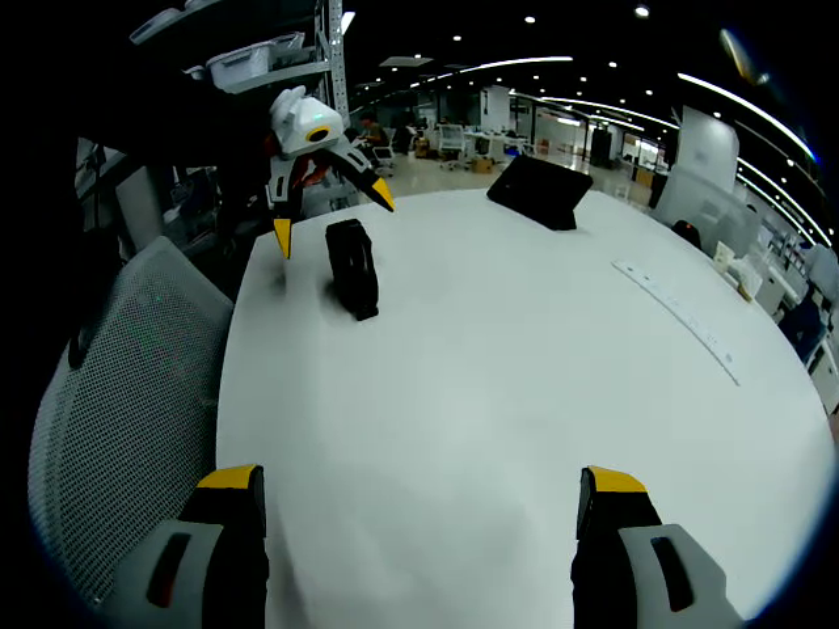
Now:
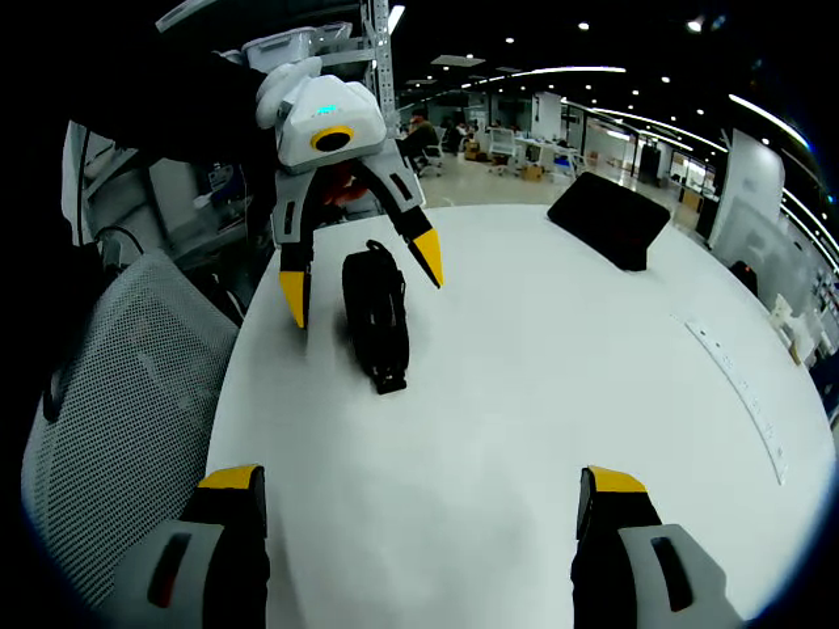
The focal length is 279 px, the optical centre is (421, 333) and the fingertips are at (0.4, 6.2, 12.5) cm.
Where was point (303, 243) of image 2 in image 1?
[289, 202]
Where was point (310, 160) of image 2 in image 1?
[301, 148]
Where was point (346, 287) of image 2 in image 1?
[330, 242]
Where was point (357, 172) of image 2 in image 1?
[322, 158]
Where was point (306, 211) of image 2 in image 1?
[290, 184]
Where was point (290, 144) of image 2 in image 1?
[293, 138]
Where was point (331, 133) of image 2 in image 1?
[319, 130]
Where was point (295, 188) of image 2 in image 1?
[284, 168]
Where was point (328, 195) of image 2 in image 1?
[296, 181]
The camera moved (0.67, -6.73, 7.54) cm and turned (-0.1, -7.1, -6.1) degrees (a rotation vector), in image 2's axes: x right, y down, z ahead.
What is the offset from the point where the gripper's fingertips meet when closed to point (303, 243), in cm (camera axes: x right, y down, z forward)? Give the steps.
In image 1: (289, 202)
Lens distortion: too large to triangulate
Estimated depth ≈ 19.9 cm
Right of the camera ≈ -9.4 cm
Down from the camera ≈ -7.2 cm
From the fingertips = (right, down, depth) - fingertips = (-9.4, -7.2, 19.9) - (0.4, 6.2, 12.5) = (-9.8, -13.4, 7.4) cm
Would closing now pinch that exact spot? no
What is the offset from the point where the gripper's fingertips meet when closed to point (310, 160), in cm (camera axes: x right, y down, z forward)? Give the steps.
In image 1: (301, 148)
Lens distortion: too large to triangulate
Estimated depth ≈ 16.1 cm
Right of the camera ≈ -8.1 cm
Down from the camera ≈ -12.6 cm
From the fingertips = (right, down, depth) - fingertips = (-8.1, -12.6, 16.1) - (0.4, 6.2, 12.5) = (-8.5, -18.8, 3.6) cm
Would closing now pinch that exact spot? no
